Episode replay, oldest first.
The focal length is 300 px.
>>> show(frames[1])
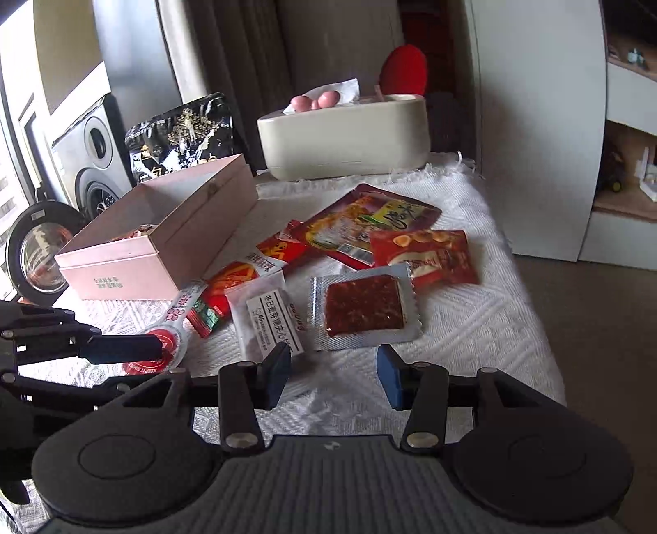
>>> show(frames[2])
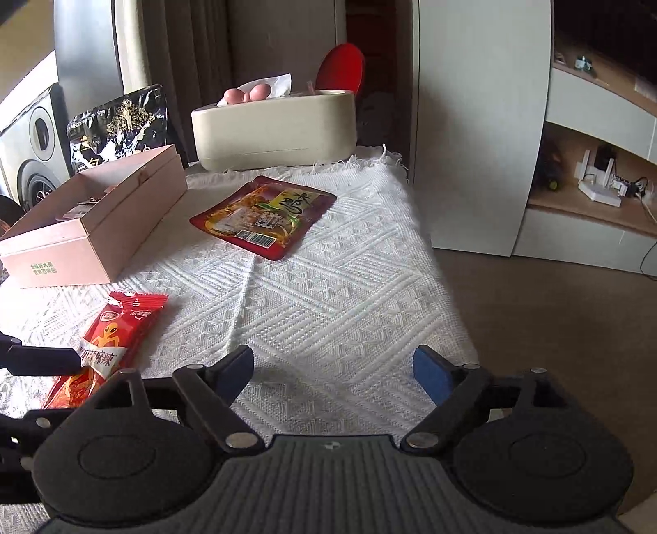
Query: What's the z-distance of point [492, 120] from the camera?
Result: roughly 772 millimeters
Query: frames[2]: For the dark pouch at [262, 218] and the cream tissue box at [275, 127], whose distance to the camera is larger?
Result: the cream tissue box
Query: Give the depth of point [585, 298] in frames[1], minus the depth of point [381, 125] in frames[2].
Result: -257 millimeters
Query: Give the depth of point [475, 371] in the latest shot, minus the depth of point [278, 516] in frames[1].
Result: 55 millimeters
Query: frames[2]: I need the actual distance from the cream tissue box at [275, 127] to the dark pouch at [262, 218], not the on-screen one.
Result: roughly 178 millimeters
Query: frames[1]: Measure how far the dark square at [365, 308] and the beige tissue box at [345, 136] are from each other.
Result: roughly 266 millimeters
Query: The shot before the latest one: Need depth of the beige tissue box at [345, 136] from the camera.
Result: roughly 365 millimeters
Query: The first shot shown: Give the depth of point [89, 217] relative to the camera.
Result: roughly 1003 millimeters
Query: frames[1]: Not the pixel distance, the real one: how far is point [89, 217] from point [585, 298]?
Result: roughly 1964 millimeters
